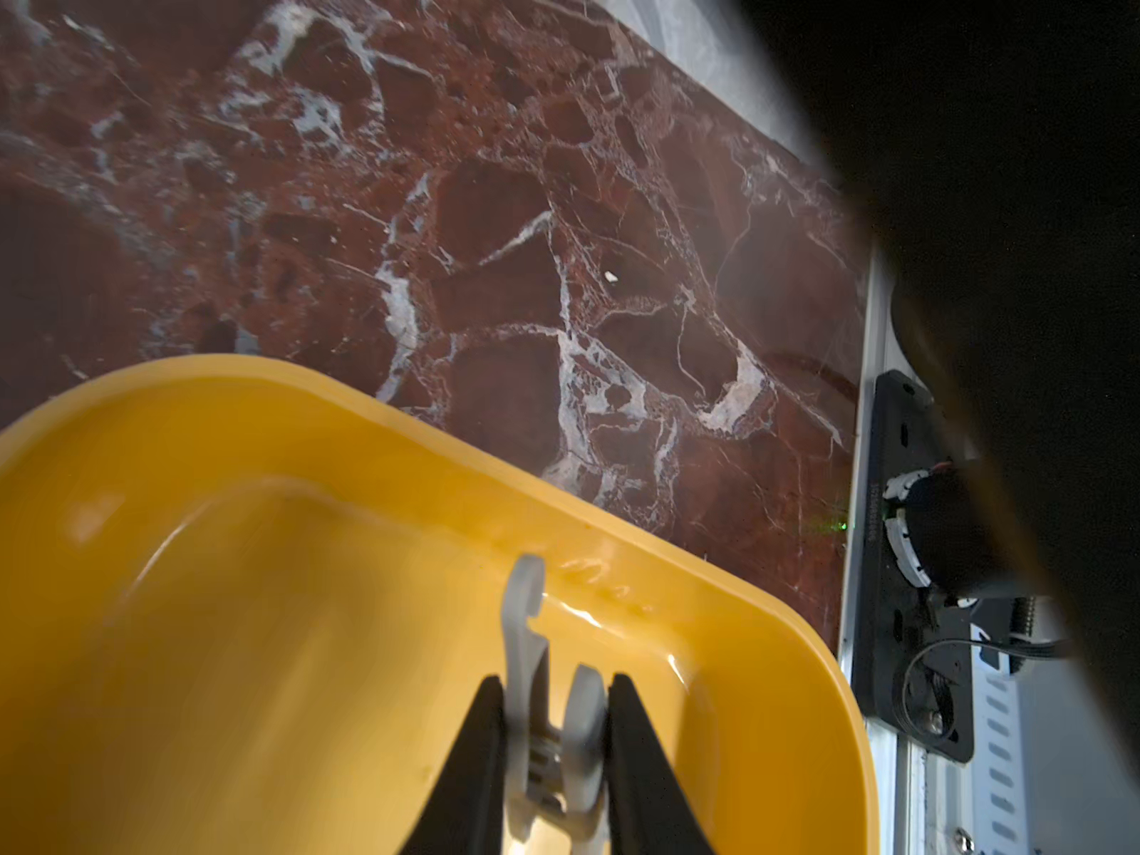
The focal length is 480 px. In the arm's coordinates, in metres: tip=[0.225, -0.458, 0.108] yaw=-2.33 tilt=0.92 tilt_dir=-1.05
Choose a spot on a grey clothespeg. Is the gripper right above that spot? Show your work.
Grey clothespeg: at (516, 642)
Spot straight below the gripper: (556, 695)
Gap right in the picture ≈ -0.012 m
Gap up in the picture ≈ 0.010 m
Picture right, in the arm's axes = (cos(yaw), sin(yaw)) = (cos(-2.33), sin(-2.33)) = (-0.688, -0.725)
Picture up, in the arm's axes = (-sin(yaw), cos(yaw)) = (0.725, -0.688)
Move = gap right * picture right + gap up * picture up = -0.012 * (-0.688, -0.725) + 0.010 * (0.725, -0.688) = (0.016, 0.002) m
Target = tip + move = (0.225, -0.458) + (0.016, 0.002) = (0.241, -0.456) m
Distance to move = sqrt(0.016^2 + 0.002^2) = 0.016 m
Lined up (within 0.02 m)? 0.016 < 0.02, so yes
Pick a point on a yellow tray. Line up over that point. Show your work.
Yellow tray: at (171, 592)
Spot straight below the gripper: (556, 695)
Gap right in the picture ≈ -0.094 m
Gap up in the picture ≈ 0.022 m
Picture right, in the arm's axes = (cos(yaw), sin(yaw)) = (cos(-2.33), sin(-2.33)) = (-0.688, -0.725)
Picture up, in the arm's axes = (-sin(yaw), cos(yaw)) = (0.725, -0.688)
Move = gap right * picture right + gap up * picture up = -0.094 * (-0.688, -0.725) + 0.022 * (0.725, -0.688) = (0.081, 0.053) m
Target = tip + move = (0.225, -0.458) + (0.081, 0.053) = (0.306, -0.405) m
Distance to move = sqrt(0.081^2 + 0.053^2) = 0.097 m
Already lined up (within 0.02 m)? 0.097 >= 0.02, so no
